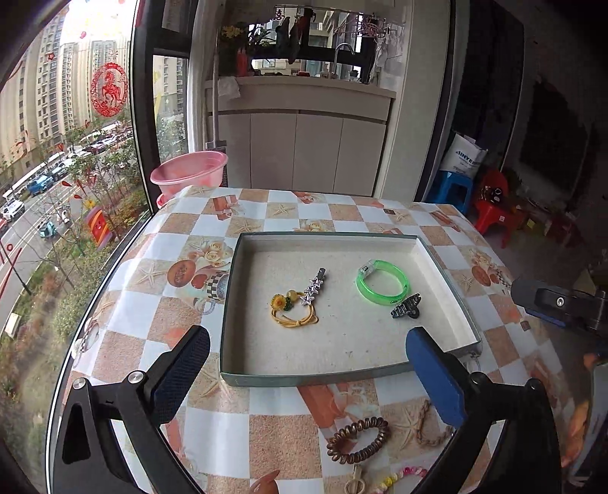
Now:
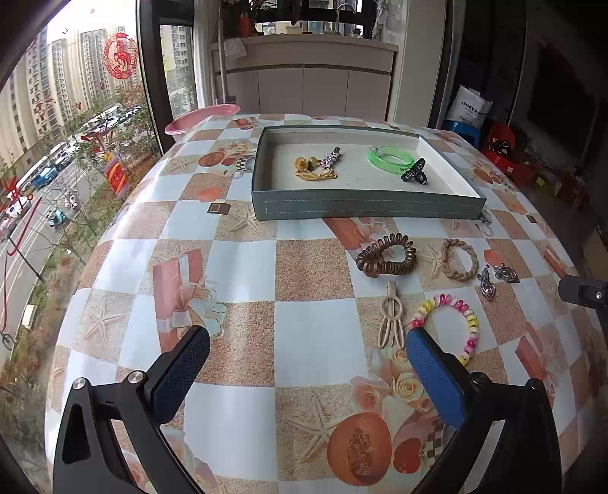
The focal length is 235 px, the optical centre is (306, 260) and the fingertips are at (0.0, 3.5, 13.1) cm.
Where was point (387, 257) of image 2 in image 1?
[360, 438]
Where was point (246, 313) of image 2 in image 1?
[226, 486]
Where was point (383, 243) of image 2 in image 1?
[356, 429]
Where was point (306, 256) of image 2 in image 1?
[279, 435]
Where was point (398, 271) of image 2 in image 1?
[366, 457]
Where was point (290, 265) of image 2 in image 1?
[263, 444]
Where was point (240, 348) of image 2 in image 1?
out of view
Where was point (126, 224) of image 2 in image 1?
[98, 358]
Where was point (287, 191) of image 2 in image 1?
[258, 376]
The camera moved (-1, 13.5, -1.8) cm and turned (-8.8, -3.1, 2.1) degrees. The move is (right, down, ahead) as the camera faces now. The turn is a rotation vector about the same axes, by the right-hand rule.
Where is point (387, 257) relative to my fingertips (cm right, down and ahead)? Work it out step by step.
Same point in image 1: (360, 438)
Lens distortion: too large to triangulate
Estimated depth ~ 21.0 cm
Right of the camera ~ 7.5 cm
Down from the camera ~ -0.3 cm
Offset = (right, down, depth) - fingertips = (7.5, -0.3, 21.0) - (0.0, 3.5, 13.1) = (7.5, -3.8, 7.9) cm
Between the fingers? no
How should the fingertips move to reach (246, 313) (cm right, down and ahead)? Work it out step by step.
Same point in image 1: (226, 486)
Lens distortion: too large to triangulate
Estimated depth ~ 17.1 cm
Right of the camera ~ -4.5 cm
Down from the camera ~ 4.1 cm
Offset = (right, down, depth) - fingertips = (-4.5, 4.1, 17.1) - (0.0, 3.5, 13.1) = (-4.5, 0.6, 4.0) cm
Between the fingers? no
